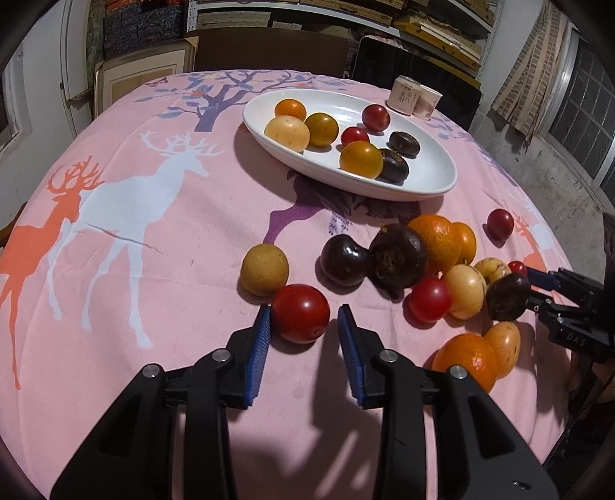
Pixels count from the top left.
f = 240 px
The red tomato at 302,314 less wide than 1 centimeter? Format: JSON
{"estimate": false}
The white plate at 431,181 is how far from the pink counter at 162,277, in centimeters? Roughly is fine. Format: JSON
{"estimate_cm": 27}
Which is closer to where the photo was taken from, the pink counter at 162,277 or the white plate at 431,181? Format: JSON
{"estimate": "pink counter"}
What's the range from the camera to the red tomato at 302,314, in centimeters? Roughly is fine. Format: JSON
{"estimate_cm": 11}
